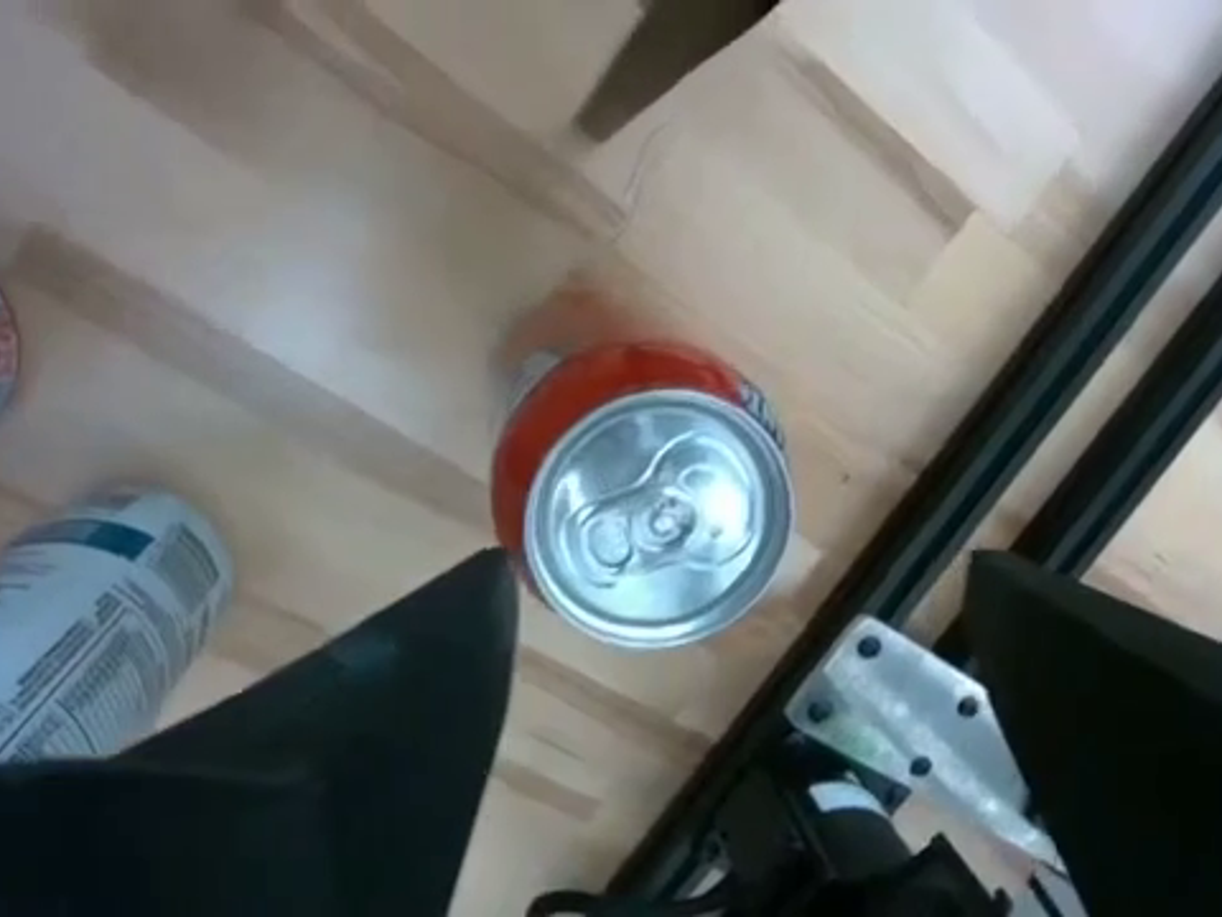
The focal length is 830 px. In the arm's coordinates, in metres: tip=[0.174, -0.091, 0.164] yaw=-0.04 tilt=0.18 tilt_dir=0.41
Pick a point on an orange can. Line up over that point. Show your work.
Orange can: pixel (642, 482)
Spot straight below the gripper: (698, 472)
Gap right in the image ≈ -0.011 m
Gap up in the image ≈ -0.001 m
Image right, in the arm's axes = (cos(yaw), sin(yaw)) = (cos(-0.04), sin(-0.04)) = (0.999, -0.040)
Image up, in the arm's axes = (-sin(yaw), cos(yaw)) = (0.040, 0.999)
Move = gap right × image right + gap up × image up = -0.011 × (0.999, -0.040) + (-0.001) × (0.040, 0.999) = (-0.011, -0.001) m
Goal = tip + move = (0.174, -0.091) + (-0.011, -0.001) = (0.163, -0.092) m
Length of the move = √((-0.011)² + (-0.001)²) = 0.011 m
Lined up before moving (within 0.02 m)? 0.011 < 0.02, so yes
